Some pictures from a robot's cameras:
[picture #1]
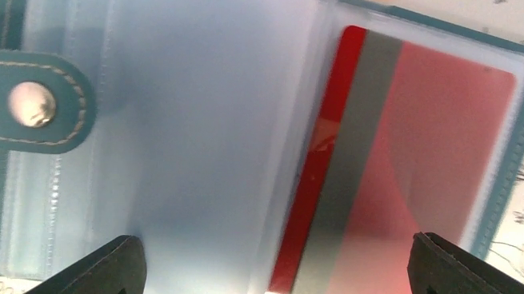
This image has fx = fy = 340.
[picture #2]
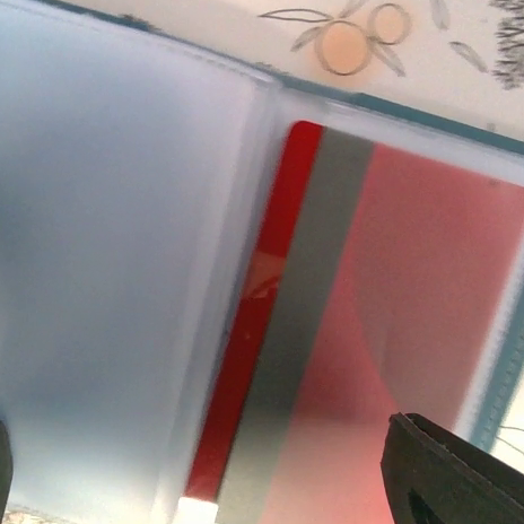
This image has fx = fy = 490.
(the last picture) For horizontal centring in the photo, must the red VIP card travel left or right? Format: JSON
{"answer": "left"}
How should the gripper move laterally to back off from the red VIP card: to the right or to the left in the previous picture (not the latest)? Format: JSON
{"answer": "left"}
